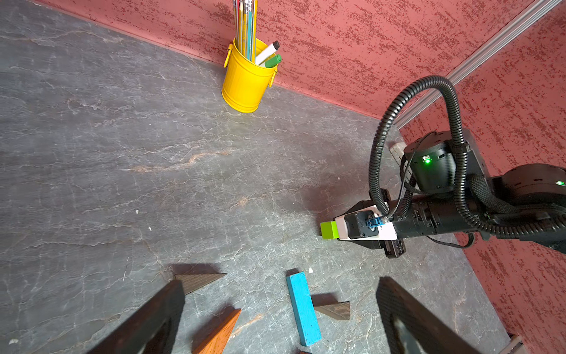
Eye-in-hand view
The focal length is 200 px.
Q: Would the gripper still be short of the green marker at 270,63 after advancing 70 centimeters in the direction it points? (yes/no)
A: No.
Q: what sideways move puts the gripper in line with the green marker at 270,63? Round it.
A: Approximately 1 inch to the left.
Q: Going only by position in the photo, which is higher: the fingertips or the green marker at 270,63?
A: The green marker at 270,63 is higher in the photo.
